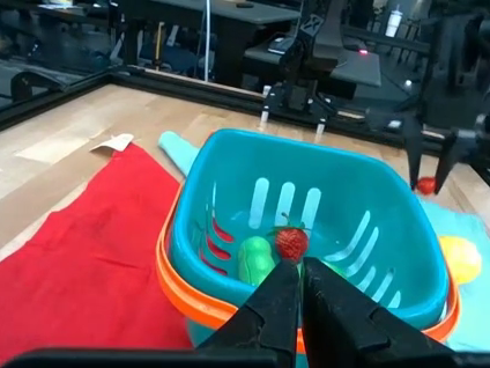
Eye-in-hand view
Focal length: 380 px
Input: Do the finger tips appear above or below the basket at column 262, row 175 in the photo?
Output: In the photo, the finger tips are below the basket at column 262, row 175.
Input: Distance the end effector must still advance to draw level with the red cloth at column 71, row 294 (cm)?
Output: To be level with the red cloth at column 71, row 294, the gripper must still advance 12.7 centimetres.
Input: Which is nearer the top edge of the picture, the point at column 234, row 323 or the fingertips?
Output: The fingertips are closer to the top edge than the point at column 234, row 323.
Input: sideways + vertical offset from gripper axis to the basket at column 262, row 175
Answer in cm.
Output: In the gripper frame, pointing the fingers straight at the basket at column 262, row 175 calls for a shift of 0.6 centimetres left and 3.6 centimetres down.
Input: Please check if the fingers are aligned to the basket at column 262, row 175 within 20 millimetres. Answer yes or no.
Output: No.
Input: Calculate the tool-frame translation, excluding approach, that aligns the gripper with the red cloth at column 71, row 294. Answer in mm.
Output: To center the red cloth at column 71, row 294 on the tool axis, the gripper moves 141 millimetres left and 87 millimetres down.
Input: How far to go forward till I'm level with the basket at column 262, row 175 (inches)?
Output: The along-axis distance from the fingertips to the basket at column 262, row 175 works out to 10.4 inches.
